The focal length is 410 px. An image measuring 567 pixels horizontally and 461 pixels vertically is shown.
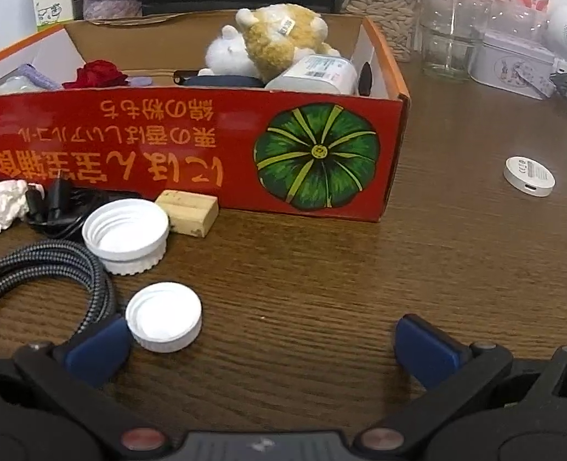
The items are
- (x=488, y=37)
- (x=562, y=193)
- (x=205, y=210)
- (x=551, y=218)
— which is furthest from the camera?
(x=488, y=37)

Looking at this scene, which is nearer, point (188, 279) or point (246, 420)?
point (246, 420)

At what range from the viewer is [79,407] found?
0.205ft

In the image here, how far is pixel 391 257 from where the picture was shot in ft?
0.655

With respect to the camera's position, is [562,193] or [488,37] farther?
[488,37]

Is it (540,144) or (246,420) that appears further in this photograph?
(540,144)

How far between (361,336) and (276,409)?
1.88 inches

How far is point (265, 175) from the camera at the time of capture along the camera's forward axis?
0.673 ft

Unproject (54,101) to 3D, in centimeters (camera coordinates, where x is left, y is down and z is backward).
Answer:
(12.1, -6.9, -18.5)

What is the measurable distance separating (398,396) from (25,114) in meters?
0.234

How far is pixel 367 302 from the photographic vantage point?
0.177m

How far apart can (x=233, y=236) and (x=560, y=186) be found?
252mm

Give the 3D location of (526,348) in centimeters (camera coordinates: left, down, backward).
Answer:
(-11.0, 5.3, -15.6)

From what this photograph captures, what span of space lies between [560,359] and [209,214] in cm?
16.9

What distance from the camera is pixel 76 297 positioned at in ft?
0.558

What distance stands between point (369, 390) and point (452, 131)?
25.7 centimetres

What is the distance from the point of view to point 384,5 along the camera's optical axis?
1.437 feet

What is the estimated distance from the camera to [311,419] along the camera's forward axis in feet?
0.439

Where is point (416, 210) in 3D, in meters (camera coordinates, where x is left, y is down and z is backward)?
(-0.078, -0.011, -0.231)

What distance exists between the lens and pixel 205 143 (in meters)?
0.196

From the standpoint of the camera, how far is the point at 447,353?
101mm

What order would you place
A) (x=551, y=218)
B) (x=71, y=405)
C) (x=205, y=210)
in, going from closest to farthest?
1. (x=71, y=405)
2. (x=205, y=210)
3. (x=551, y=218)

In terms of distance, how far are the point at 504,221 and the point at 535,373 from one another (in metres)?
0.174
